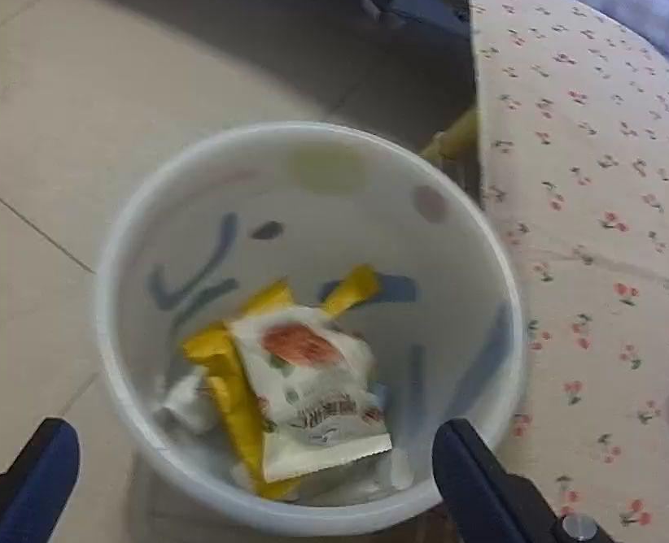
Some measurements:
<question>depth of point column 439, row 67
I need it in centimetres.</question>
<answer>80 cm</answer>
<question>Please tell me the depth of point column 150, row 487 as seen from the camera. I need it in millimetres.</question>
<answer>308 mm</answer>
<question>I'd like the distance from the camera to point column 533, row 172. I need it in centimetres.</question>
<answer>26 cm</answer>
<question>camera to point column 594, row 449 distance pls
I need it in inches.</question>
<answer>7 in</answer>
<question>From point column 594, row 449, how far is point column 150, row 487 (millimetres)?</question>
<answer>279 mm</answer>
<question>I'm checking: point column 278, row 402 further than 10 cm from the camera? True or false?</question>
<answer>true</answer>
